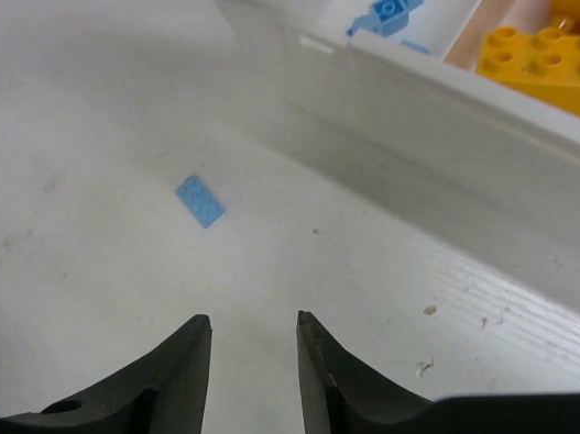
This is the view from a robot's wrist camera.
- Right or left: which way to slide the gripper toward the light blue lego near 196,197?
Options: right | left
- left
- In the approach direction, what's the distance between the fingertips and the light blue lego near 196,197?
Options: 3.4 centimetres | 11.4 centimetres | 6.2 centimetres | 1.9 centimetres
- 11.4 centimetres
